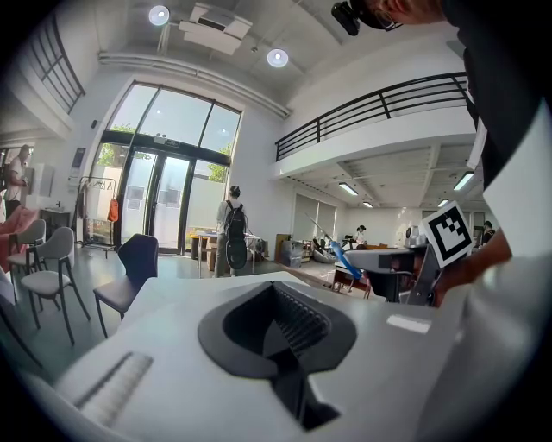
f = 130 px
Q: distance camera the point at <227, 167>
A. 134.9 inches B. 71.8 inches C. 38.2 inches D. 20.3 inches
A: A
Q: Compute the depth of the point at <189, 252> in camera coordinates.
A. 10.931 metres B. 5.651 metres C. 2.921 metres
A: C
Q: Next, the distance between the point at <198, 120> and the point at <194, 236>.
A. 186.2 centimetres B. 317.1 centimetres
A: B
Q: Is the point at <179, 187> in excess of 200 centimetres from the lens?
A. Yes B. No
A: A
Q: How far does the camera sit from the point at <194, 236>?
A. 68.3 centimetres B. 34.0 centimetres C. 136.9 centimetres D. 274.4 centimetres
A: D
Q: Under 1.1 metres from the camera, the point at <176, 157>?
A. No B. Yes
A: A
